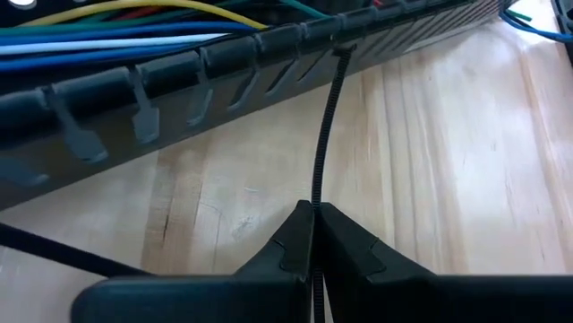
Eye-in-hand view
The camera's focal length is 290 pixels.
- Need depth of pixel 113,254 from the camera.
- 8.9 centimetres
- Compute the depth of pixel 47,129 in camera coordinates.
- 6.5 centimetres
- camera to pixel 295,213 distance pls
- 9.3 centimetres
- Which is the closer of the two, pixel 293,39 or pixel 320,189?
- pixel 293,39
